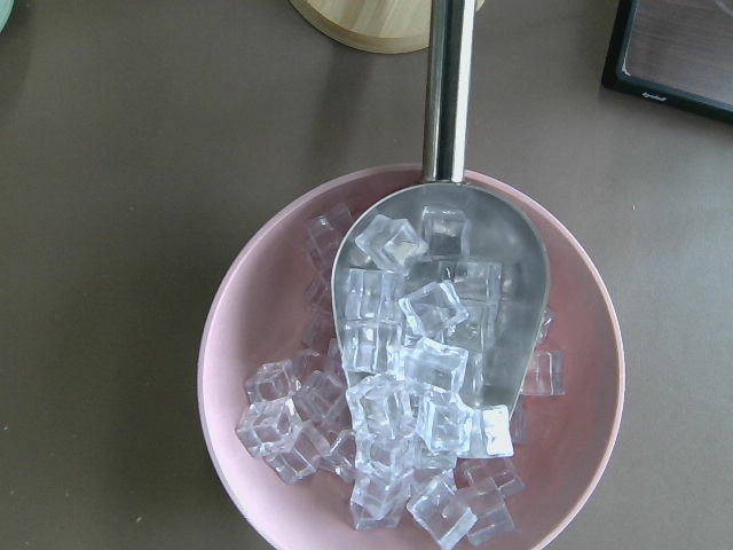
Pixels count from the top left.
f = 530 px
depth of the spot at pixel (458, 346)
24.9 cm

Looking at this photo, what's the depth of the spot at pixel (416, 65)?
34.5 cm

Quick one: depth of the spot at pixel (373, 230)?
24.1 cm

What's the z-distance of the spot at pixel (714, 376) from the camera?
35.9 cm

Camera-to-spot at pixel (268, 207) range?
33.5 cm

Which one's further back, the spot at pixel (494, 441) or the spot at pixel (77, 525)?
the spot at pixel (77, 525)

